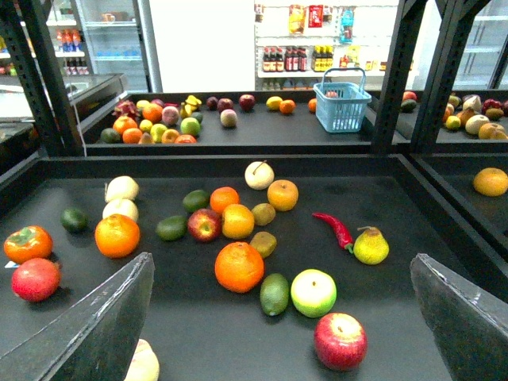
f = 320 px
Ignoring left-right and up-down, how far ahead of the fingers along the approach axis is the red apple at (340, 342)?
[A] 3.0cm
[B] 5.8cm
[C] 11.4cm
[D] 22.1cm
D
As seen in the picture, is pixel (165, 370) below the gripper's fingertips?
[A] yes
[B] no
A
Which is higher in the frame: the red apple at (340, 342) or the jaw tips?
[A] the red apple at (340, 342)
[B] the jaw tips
B
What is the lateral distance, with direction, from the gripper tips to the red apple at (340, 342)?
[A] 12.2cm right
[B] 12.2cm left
A
